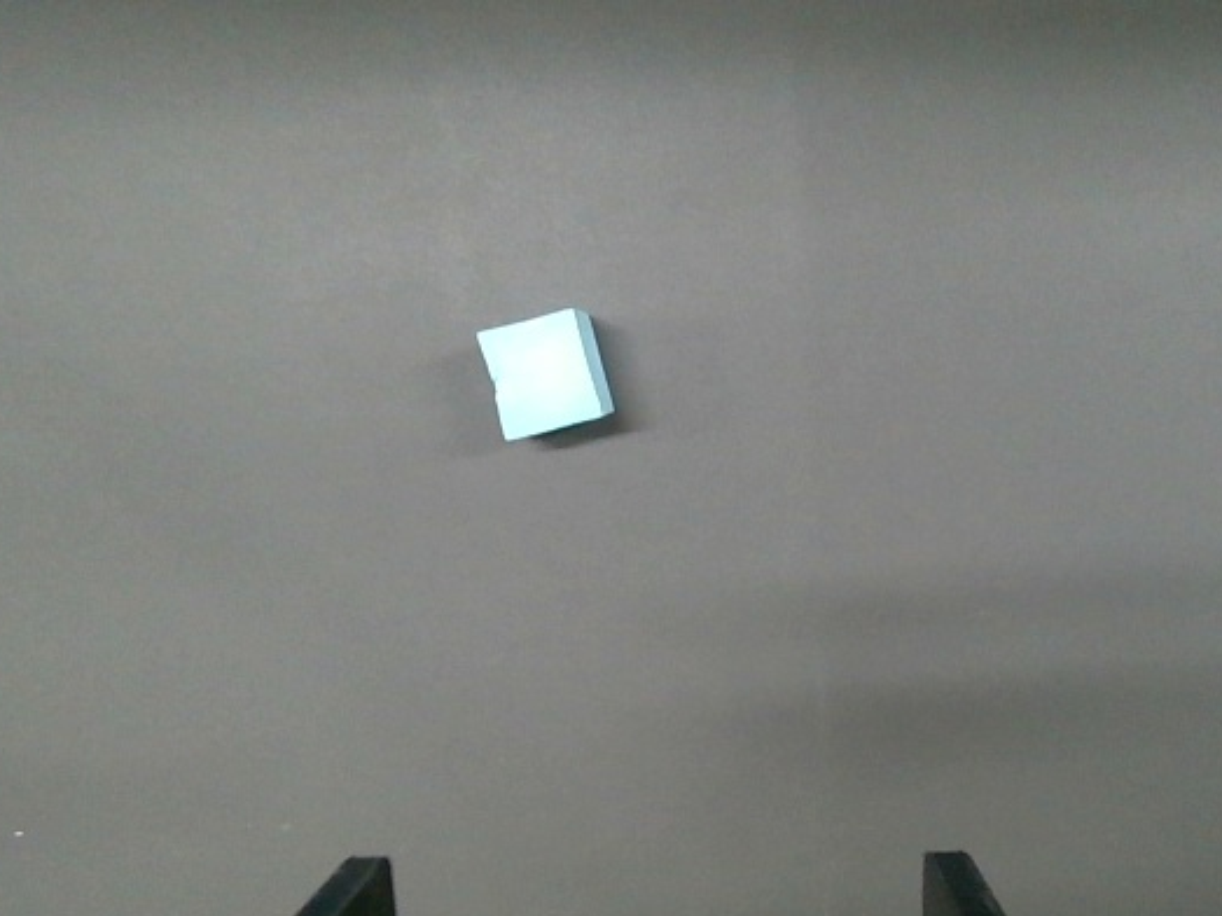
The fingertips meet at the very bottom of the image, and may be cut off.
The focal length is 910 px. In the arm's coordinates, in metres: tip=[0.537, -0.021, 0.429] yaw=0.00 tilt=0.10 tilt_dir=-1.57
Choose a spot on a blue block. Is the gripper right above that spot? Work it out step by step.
Blue block: at (543, 361)
Spot straight below the gripper: (703, 540)
Gap right in the picture: about -0.087 m
Gap up in the picture: about 0.115 m
Picture right, in the arm's axes = (cos(yaw), sin(yaw)) = (cos(0.00), sin(0.00)) = (1.000, 0.000)
Picture up, in the arm's axes = (-sin(yaw), cos(yaw)) = (0.000, 1.000)
Move = gap right * picture right + gap up * picture up = -0.087 * (1.000, 0.000) + 0.115 * (0.000, 1.000) = (-0.087, 0.115) m
New position = tip + move = (0.537, -0.021) + (-0.087, 0.115) = (0.450, 0.094) m
Length of the move = sqrt((-0.087)^2 + 0.115^2) = 0.144 m
Lined up (within 0.02 m)? 0.144 >= 0.02, so no
